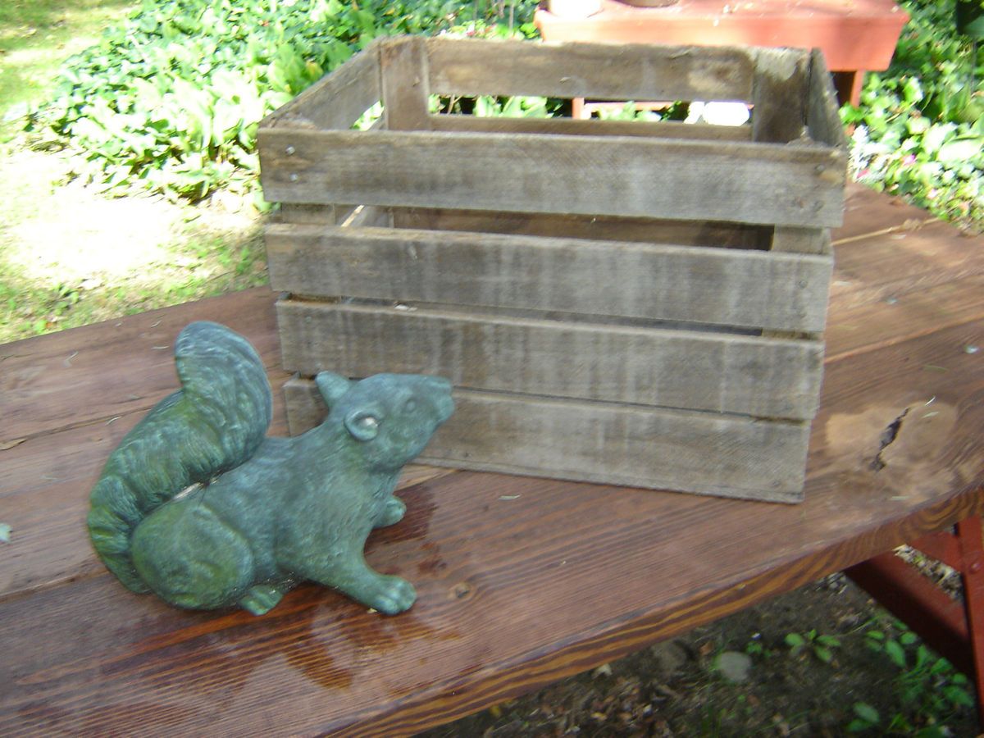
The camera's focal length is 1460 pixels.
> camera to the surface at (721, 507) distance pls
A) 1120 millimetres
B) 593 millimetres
A
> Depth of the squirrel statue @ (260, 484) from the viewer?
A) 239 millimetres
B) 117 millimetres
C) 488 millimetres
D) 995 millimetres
D
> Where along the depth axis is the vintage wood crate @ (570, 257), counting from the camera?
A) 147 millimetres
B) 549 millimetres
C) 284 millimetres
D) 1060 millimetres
D
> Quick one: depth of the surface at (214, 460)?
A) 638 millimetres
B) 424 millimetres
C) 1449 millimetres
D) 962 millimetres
D
